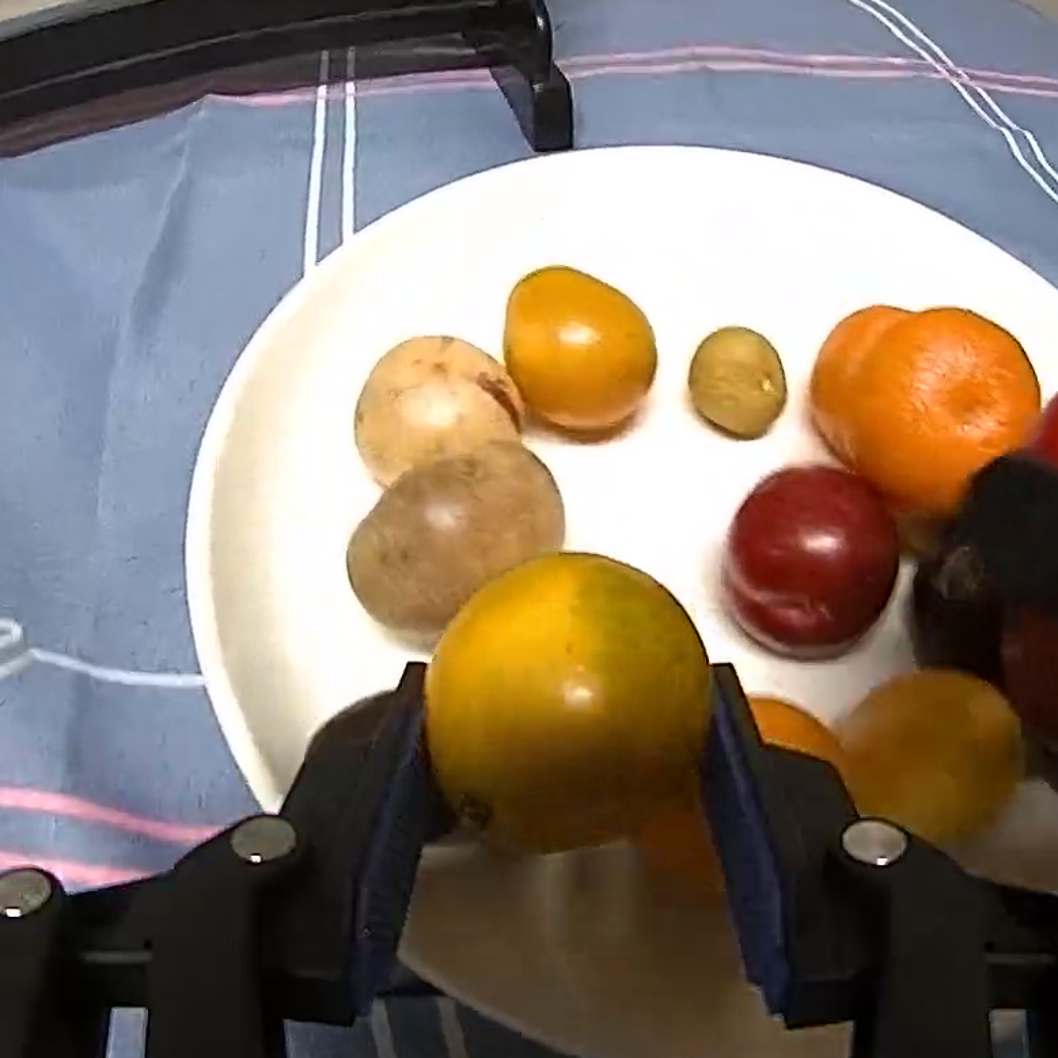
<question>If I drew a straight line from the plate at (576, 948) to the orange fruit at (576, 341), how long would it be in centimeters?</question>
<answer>roughly 13.0 centimeters</answer>
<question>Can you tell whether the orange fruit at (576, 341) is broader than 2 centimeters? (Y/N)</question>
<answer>Y</answer>
